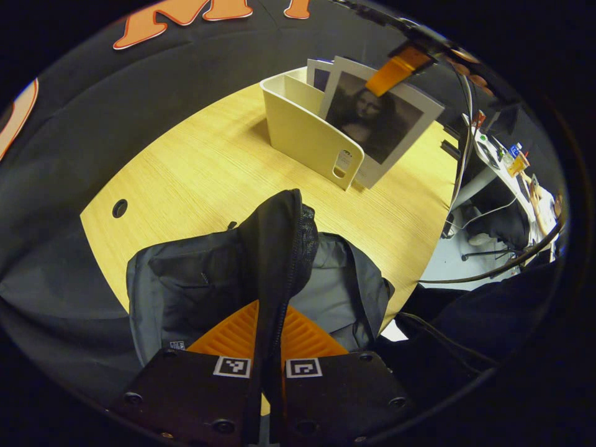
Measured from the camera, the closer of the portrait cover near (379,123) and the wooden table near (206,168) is the portrait cover.
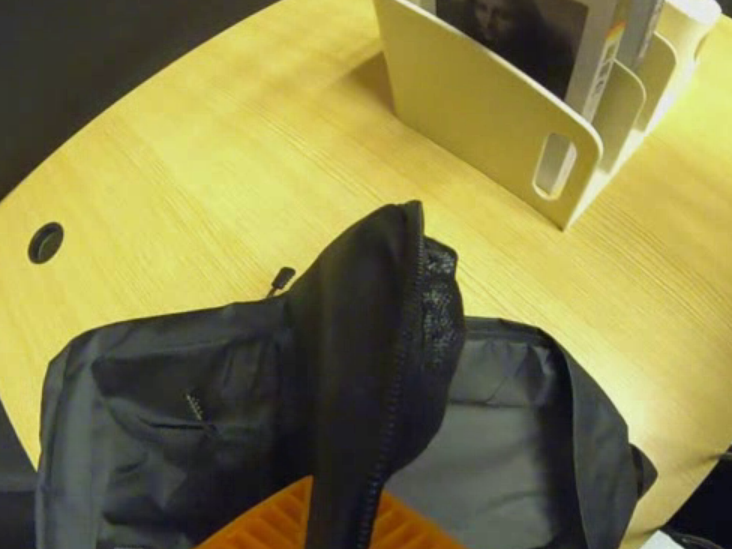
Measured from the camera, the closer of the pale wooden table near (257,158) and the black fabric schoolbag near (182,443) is the black fabric schoolbag.
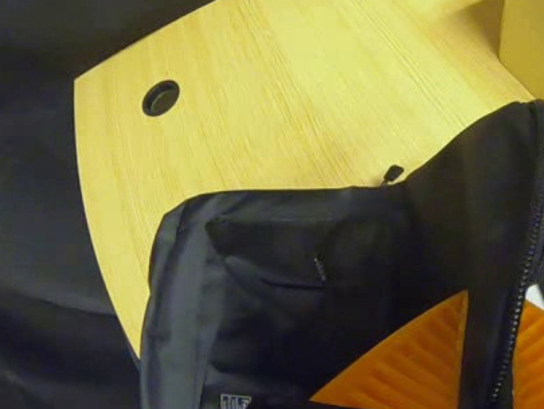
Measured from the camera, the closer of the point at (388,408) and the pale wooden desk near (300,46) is the point at (388,408).
